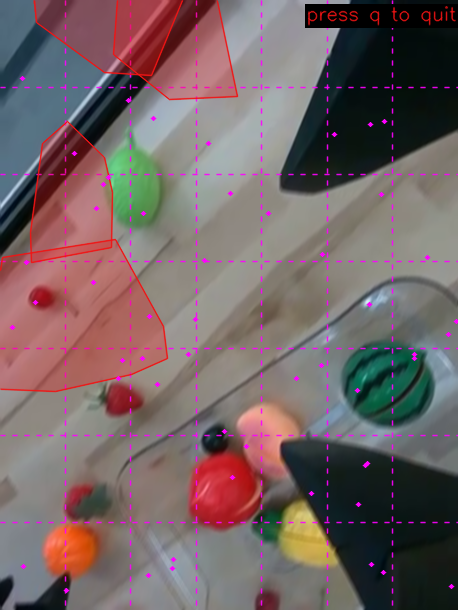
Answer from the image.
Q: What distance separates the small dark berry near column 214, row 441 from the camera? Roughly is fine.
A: Approximately 35 cm
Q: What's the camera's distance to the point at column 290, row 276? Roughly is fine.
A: Approximately 36 cm
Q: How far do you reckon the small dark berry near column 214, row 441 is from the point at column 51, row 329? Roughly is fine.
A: Approximately 21 cm
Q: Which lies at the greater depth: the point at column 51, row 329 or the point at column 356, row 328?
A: The point at column 51, row 329
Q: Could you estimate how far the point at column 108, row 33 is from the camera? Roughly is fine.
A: Approximately 145 cm
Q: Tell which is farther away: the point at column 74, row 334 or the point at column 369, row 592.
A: The point at column 74, row 334
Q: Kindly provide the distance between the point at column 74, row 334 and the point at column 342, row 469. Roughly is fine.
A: Approximately 38 cm
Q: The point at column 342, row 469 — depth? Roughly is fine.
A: Approximately 8 cm
